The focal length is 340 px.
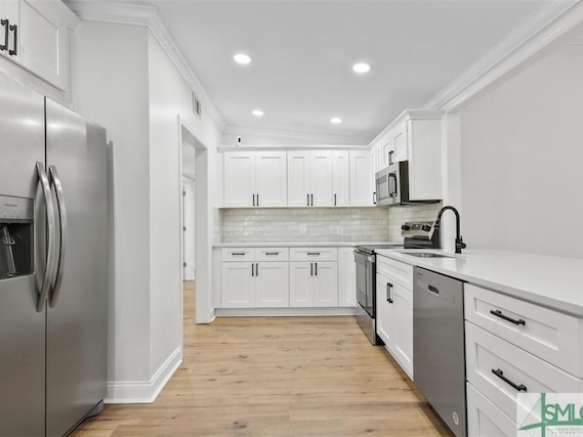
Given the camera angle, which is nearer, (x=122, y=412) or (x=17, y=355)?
(x=17, y=355)

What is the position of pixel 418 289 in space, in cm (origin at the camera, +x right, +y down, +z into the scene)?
(83, 46, 223)

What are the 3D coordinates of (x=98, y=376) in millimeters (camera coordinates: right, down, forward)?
(-1189, 974, 2130)

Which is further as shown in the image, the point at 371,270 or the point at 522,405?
the point at 371,270

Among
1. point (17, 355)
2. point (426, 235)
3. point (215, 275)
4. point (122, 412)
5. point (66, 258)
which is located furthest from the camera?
point (215, 275)

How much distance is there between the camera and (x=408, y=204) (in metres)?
3.86

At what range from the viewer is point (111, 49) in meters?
2.31

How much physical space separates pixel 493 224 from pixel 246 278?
2878mm

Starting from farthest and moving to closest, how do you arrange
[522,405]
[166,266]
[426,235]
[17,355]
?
[426,235] → [166,266] → [17,355] → [522,405]

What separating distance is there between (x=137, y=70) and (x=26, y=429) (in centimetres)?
209

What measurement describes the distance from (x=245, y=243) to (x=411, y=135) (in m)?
2.58

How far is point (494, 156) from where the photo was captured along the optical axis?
3.17m

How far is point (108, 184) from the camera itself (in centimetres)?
231

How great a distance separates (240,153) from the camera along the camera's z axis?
4850 mm

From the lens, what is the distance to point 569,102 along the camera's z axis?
10.5 ft

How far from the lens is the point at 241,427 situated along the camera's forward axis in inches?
79.5

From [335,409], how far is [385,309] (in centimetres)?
109

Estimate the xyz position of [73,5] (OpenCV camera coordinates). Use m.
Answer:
(-1.41, -1.38, 2.23)

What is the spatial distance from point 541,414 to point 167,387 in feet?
7.53

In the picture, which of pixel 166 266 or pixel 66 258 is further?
pixel 166 266

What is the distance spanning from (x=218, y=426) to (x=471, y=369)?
1.44 m

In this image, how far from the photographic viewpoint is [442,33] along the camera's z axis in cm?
249

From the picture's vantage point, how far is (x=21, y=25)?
1808mm
